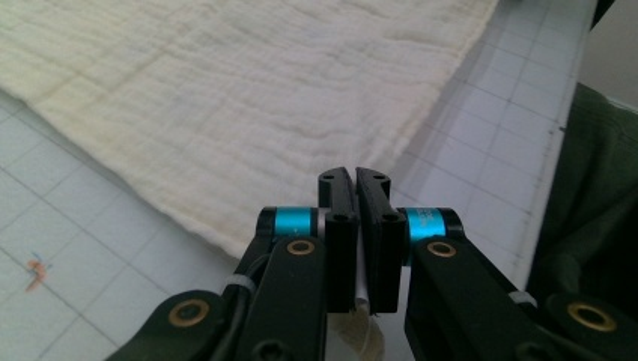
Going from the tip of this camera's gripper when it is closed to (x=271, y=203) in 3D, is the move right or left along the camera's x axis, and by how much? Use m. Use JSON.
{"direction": "left", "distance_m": 0.028}

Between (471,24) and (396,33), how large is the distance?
0.05 m

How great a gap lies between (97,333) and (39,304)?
0.02 m

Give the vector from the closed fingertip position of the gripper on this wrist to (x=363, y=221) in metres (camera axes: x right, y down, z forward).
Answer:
(0.002, 0.004, -0.025)

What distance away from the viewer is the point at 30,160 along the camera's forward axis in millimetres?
134

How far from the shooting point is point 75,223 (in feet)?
0.40

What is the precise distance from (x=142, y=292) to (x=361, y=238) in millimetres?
78

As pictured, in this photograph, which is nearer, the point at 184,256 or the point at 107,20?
the point at 184,256

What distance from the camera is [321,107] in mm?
156

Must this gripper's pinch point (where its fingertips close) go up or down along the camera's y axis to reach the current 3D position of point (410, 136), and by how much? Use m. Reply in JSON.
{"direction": "up", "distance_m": 0.028}

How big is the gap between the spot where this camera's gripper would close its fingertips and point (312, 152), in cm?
3.7

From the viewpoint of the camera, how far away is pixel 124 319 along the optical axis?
0.10 meters

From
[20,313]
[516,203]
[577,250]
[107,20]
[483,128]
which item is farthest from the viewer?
[577,250]

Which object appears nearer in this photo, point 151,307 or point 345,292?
point 345,292

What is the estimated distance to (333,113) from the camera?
0.15 metres

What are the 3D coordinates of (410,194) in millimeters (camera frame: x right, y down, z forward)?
(37, 6, 134)

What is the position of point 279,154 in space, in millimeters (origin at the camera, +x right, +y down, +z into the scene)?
(-17, -11, 142)

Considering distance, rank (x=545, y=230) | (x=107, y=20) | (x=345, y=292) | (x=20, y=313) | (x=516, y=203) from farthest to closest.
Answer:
(x=545, y=230) > (x=107, y=20) > (x=516, y=203) > (x=20, y=313) > (x=345, y=292)

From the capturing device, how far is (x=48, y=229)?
0.390 ft

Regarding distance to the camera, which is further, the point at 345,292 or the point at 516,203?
the point at 516,203

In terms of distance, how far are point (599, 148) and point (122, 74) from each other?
0.33 metres

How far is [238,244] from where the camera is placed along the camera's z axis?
120 mm

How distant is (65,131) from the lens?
0.466 ft

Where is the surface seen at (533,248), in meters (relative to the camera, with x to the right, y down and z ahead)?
(0.082, 0.026, 0.125)

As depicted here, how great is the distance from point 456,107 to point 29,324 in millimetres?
189

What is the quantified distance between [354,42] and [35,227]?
0.17 m

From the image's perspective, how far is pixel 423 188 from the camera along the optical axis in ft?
0.45
